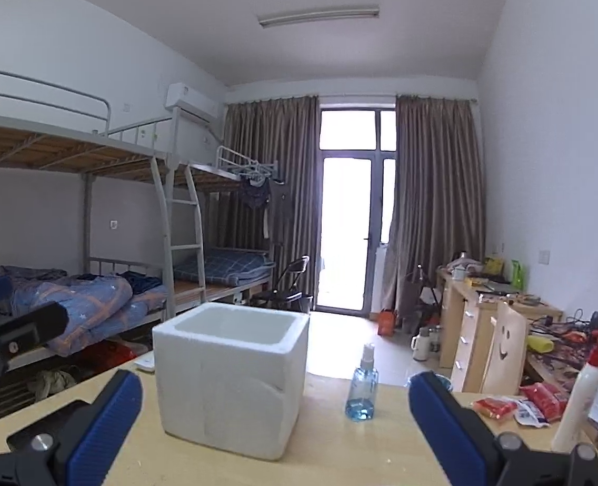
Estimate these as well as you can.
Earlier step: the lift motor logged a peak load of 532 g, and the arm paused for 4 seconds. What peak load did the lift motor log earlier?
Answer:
The lift motor logged a peak load of 532 g.
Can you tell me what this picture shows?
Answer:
It shows a dorm-style room with metal bunk beds on the left, a cluttered desk on the right, a bright glass door between brown curtains, and a table in front with a white foam box and a spray bottle, seen between two blue-padded gripper jaws.
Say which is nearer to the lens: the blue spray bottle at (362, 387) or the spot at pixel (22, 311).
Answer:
blue spray bottle at (362, 387)
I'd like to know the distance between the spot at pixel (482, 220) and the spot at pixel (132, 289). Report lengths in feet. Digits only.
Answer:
11.4
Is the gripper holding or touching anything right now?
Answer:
No, the gripper's jaws are open and don't appear to be holding or touching anything.
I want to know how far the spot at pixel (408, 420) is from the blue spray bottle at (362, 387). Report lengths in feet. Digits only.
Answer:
0.3
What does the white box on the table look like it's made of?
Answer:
It looks like it's made of styrofoam.
